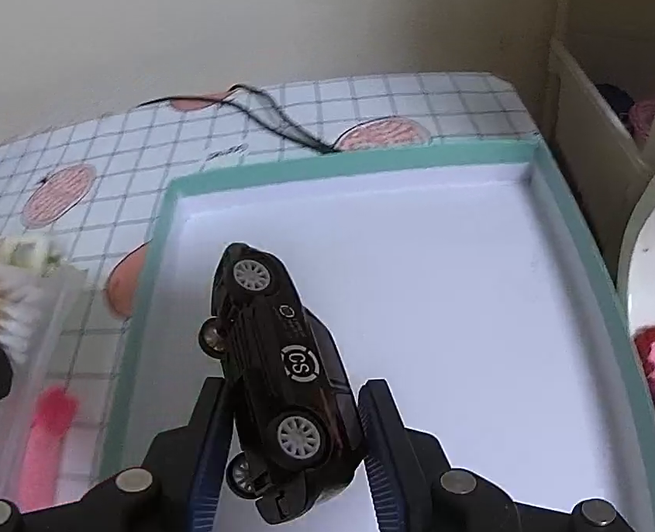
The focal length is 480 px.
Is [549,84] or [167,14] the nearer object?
[167,14]

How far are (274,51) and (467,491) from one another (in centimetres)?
43.1

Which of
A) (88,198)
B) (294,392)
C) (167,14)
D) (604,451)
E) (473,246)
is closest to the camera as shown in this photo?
(294,392)

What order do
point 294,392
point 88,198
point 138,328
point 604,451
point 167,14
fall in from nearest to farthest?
point 294,392, point 604,451, point 138,328, point 88,198, point 167,14

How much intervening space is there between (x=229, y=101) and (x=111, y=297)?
7.98 inches

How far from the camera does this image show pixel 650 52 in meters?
0.370

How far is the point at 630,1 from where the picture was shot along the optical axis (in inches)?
13.17

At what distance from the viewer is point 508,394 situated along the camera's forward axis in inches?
7.94

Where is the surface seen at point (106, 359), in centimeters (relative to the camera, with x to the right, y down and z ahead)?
(-12.0, 5.1, 23.7)

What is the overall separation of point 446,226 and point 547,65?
0.284 metres

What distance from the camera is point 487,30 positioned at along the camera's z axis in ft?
1.313

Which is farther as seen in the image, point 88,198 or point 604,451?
point 88,198

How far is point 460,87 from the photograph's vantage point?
0.362 m

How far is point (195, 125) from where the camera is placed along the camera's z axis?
36.4 cm

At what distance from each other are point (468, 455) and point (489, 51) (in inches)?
15.10

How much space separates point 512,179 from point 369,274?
4.41 inches

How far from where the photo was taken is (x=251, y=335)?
11.3cm

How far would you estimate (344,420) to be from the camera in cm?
10.3

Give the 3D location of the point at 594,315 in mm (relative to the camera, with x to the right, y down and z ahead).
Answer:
(132, 24, 208)

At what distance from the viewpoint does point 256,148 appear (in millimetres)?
337

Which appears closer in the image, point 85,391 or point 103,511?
point 103,511

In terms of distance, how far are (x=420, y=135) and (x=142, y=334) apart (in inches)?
8.97

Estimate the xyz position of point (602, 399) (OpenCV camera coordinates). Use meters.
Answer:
(0.130, 0.062, 0.191)
